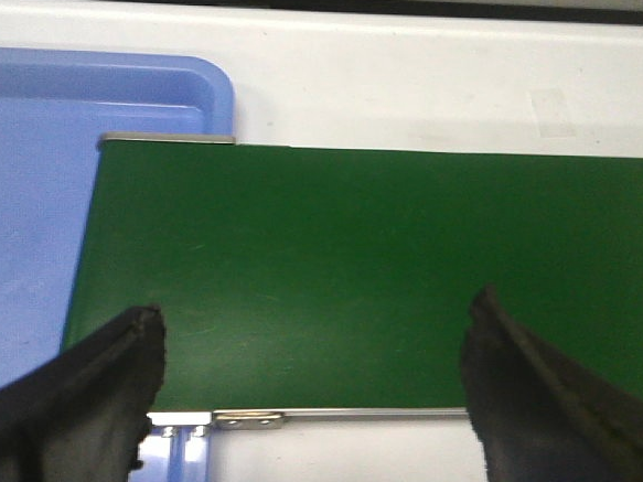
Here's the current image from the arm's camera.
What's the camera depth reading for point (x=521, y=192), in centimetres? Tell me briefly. Maybe 32.5 centimetres.
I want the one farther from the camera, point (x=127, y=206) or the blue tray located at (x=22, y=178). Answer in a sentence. The blue tray located at (x=22, y=178) is further away.
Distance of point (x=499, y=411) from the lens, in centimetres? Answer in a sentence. I'd say 10.0 centimetres.
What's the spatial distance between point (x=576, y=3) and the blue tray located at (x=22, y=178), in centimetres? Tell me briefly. About 47.1 centimetres.
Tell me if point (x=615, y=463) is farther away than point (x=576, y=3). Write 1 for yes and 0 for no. 0
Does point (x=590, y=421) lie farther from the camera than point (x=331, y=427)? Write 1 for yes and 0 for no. 0
